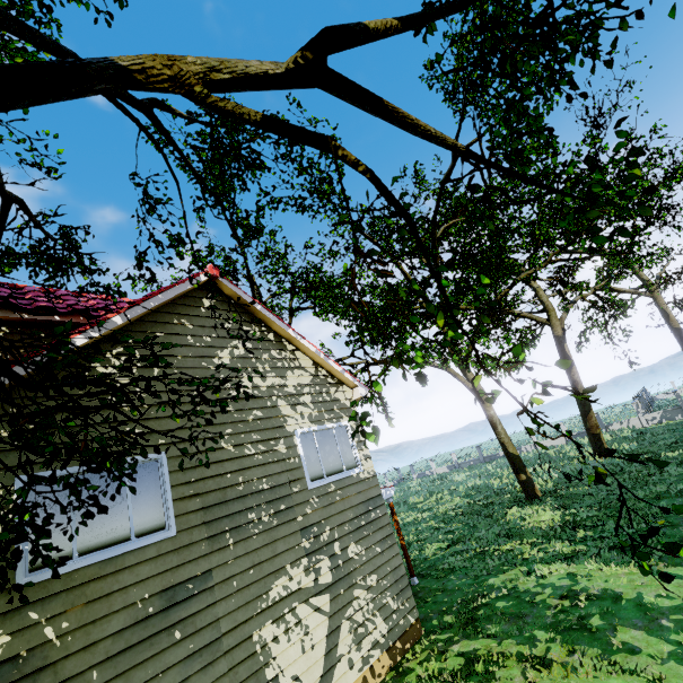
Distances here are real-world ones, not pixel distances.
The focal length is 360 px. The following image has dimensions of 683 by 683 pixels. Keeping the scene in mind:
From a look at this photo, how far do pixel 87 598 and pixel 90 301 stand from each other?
541cm

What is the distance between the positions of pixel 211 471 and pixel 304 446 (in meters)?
2.45

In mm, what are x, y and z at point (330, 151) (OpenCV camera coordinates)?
(-63, -1088, 2105)

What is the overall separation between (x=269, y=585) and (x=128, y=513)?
2.92 metres

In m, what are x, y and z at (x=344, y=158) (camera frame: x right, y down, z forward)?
(0.02, -1.06, 2.13)

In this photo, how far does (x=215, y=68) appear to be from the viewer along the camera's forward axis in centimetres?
206

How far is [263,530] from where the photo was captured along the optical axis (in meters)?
7.13

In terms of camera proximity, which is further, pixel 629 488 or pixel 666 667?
pixel 629 488

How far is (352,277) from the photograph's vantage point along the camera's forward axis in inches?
98.7

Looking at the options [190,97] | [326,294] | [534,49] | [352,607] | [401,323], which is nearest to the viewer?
[190,97]

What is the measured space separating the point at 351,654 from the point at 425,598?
14.2ft

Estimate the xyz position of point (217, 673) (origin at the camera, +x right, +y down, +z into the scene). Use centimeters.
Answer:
(-195, 523, 562)

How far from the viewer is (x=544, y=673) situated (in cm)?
616

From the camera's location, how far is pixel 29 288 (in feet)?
23.7

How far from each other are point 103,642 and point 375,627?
551 cm

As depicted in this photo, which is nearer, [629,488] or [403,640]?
[403,640]

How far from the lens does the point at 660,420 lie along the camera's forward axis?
31.6 m

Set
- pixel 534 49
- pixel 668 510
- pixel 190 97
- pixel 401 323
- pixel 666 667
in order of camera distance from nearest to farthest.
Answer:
pixel 190 97 < pixel 668 510 < pixel 534 49 < pixel 666 667 < pixel 401 323

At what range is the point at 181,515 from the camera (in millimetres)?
6260

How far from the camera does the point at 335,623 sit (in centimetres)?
732

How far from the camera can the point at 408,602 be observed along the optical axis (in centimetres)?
887

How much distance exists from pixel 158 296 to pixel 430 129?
21.5 feet
